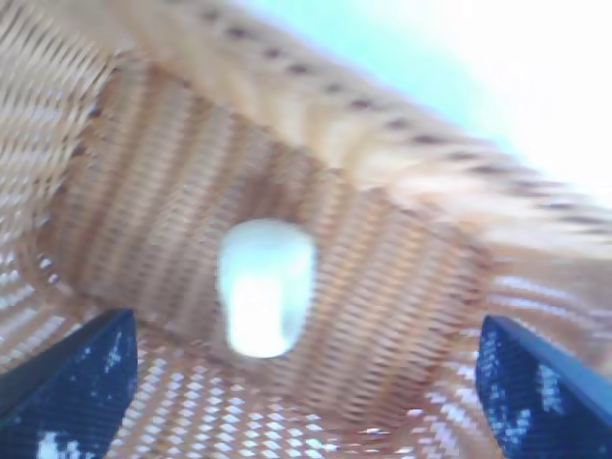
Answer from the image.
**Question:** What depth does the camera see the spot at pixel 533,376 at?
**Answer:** 97 mm

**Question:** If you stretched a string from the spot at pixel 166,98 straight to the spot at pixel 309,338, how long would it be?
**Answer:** 140 mm

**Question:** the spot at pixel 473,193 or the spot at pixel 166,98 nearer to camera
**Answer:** the spot at pixel 473,193

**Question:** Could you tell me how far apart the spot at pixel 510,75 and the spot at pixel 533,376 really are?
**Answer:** 179 mm

